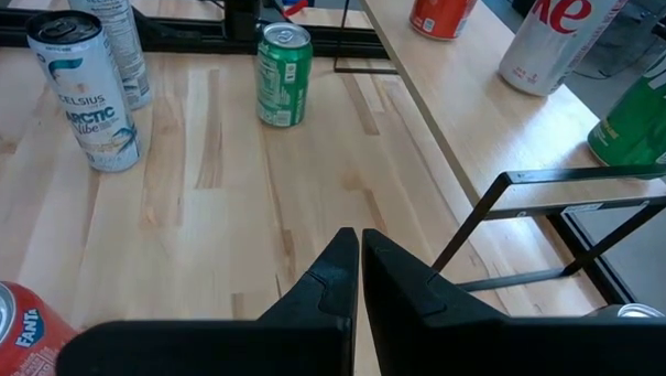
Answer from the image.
How far from the camera would you say the spot at (7, 223) is? No need to be exact. Answer: 0.34 m
How far from the camera would you say the spot at (316, 142) is? No need to be exact. Answer: 0.49 m
How far from the camera would you say the spot at (10, 324) is? No need to be exact. Answer: 0.18 m
